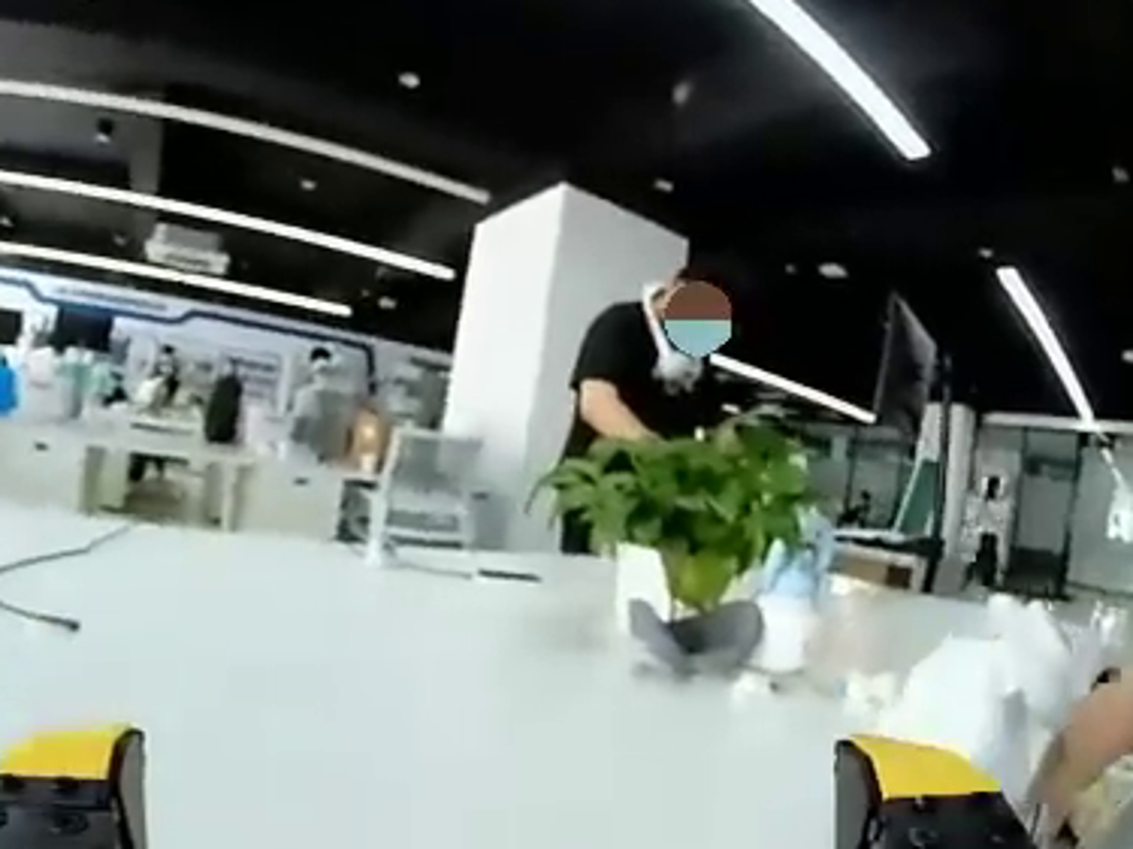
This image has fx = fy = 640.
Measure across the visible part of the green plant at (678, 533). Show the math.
Actual size ~ 22.1 cm
Endpoints: (662, 443), (693, 609)
Size in the image = sqrt((693 - 662)**2 + (609 - 443)**2) = 169 px
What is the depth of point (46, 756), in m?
0.074
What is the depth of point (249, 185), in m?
4.017
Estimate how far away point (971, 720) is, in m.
0.168
